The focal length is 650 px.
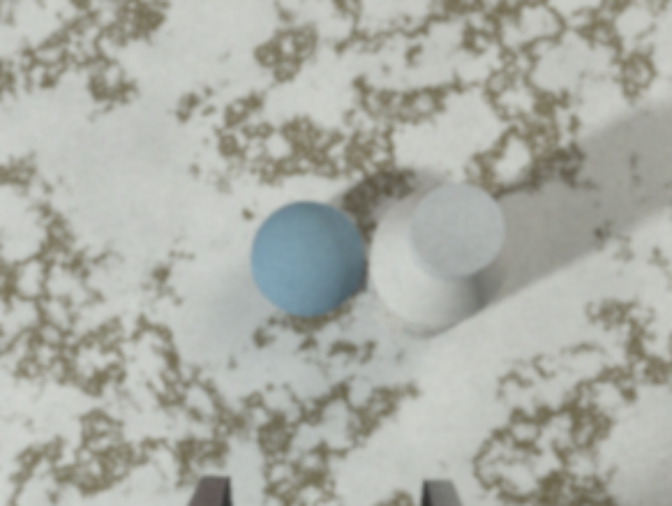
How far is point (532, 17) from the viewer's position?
377 mm

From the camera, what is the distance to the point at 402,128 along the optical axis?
36.7cm

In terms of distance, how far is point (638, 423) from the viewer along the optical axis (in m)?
0.331

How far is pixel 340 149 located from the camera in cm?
36.6

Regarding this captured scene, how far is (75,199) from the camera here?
36.5 cm

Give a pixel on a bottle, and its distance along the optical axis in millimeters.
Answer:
(442, 250), 212 millimeters

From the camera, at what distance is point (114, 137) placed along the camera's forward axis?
0.371m

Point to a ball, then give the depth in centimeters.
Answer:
(308, 257), 29.7 centimeters
